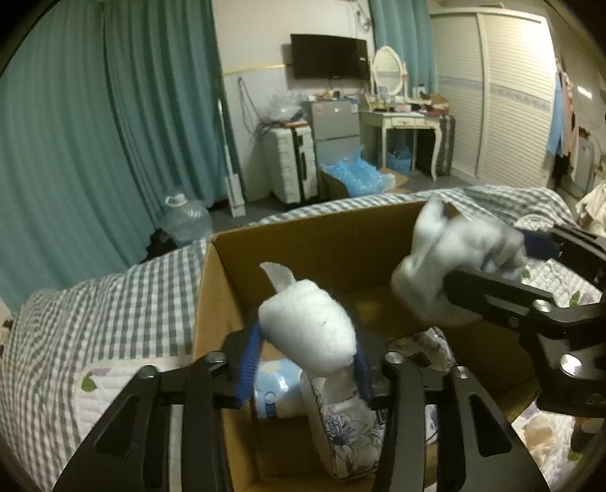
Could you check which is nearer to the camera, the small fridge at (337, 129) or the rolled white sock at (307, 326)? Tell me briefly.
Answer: The rolled white sock is closer to the camera.
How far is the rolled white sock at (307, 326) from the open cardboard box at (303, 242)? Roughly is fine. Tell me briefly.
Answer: Roughly 0.1 m in a straight line.
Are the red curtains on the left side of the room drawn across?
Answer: The curtains on the left are teal, not red, and they appear to be drawn across.
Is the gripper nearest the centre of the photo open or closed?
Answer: Closed around a soft white item
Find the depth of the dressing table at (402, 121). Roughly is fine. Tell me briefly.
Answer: I'd say 1.5 m.
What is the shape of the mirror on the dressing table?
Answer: Oval
